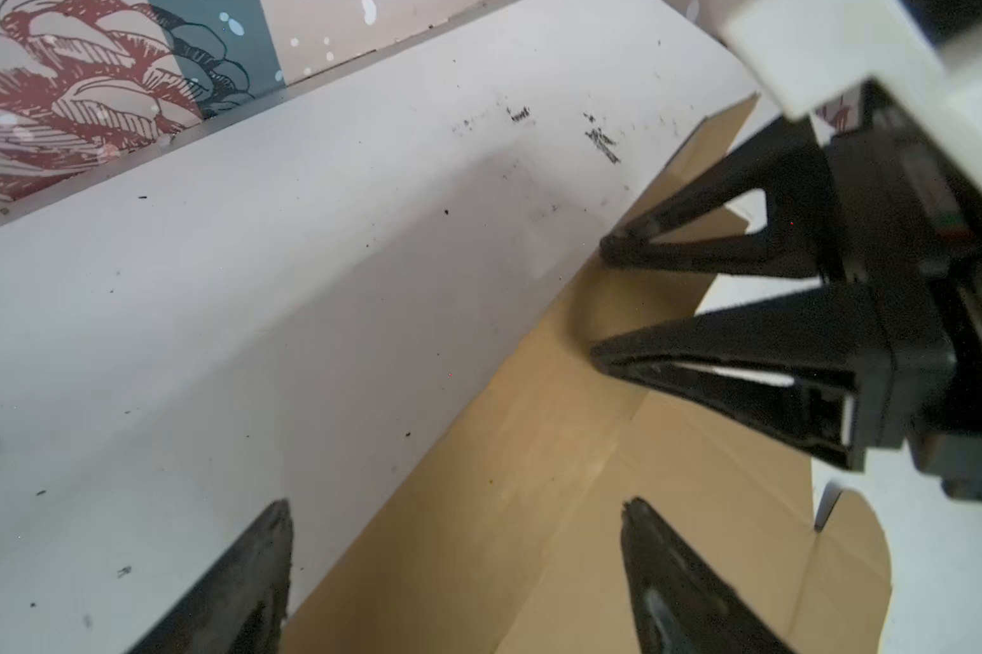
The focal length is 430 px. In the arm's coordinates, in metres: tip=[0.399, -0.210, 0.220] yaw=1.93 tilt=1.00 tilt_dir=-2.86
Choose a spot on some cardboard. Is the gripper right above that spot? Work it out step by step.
Cardboard: at (480, 572)
Going straight down, the gripper lands at: (434, 528)
Gap right in the picture ≈ 0.014 m
Gap up in the picture ≈ -0.012 m
Picture right, in the arm's axes = (cos(yaw), sin(yaw)) = (cos(1.93), sin(1.93)) = (-0.352, 0.936)
Picture up, in the arm's axes = (-sin(yaw), cos(yaw)) = (-0.936, -0.352)
Move = gap right × picture right + gap up × picture up = 0.014 × (-0.352, 0.936) + (-0.012) × (-0.936, -0.352) = (0.006, 0.017) m
Goal = tip + move = (0.399, -0.210) + (0.006, 0.017) = (0.405, -0.193) m
Length of the move = √(0.006² + 0.017²) = 0.018 m
Lined up (within 0.02 m)? 0.018 < 0.02, so yes
